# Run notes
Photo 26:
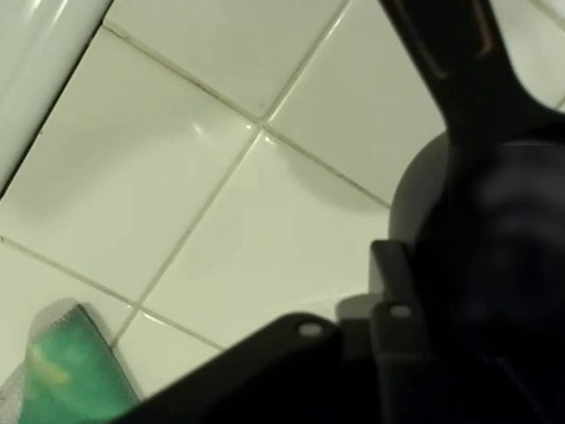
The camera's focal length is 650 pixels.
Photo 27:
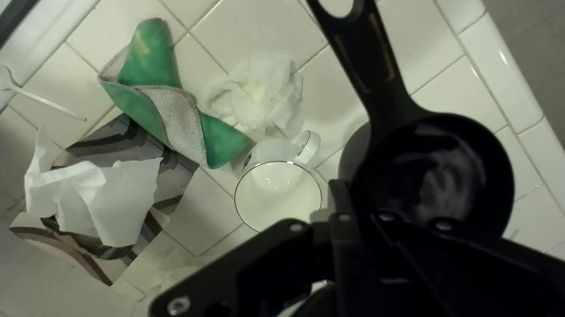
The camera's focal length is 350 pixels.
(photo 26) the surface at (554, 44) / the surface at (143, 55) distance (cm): 18
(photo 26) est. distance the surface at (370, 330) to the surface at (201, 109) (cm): 19
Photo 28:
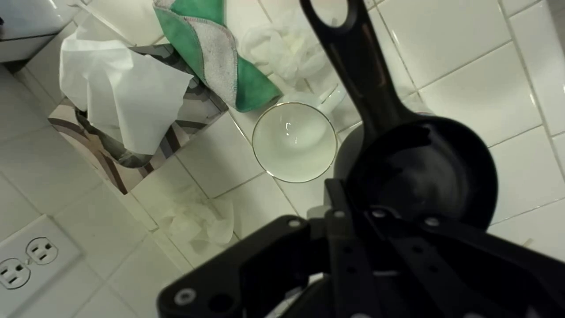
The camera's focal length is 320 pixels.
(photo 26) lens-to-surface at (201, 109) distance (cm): 29
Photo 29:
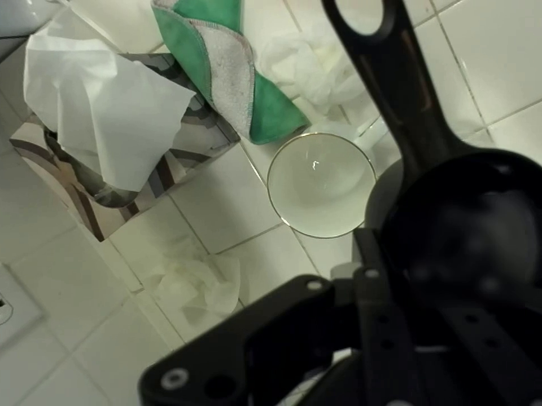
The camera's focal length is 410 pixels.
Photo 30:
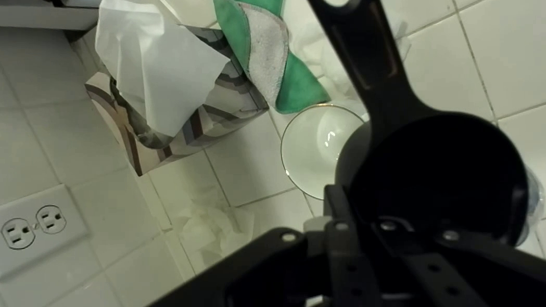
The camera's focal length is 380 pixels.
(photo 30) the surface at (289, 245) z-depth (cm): 11
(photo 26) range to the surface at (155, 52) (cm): 28
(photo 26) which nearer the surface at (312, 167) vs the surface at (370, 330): surface at (370, 330)
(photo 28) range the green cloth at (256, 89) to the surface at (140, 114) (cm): 17
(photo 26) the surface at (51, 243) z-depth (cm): 31
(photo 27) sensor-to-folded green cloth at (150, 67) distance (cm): 40
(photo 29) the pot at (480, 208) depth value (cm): 17
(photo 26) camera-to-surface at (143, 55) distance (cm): 28
